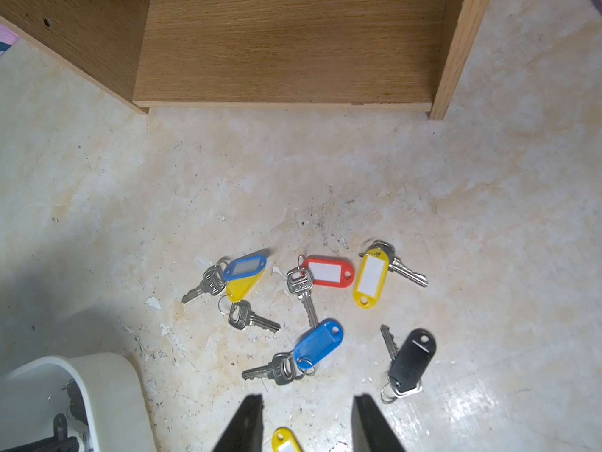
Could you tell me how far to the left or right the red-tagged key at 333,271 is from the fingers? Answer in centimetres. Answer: 3.2 right
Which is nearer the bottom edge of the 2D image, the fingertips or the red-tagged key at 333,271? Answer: the fingertips
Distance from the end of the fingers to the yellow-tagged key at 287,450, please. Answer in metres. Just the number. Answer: 0.192
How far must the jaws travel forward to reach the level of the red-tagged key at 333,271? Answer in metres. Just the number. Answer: 0.157
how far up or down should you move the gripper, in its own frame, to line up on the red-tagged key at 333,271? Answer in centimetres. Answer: 4.1 down
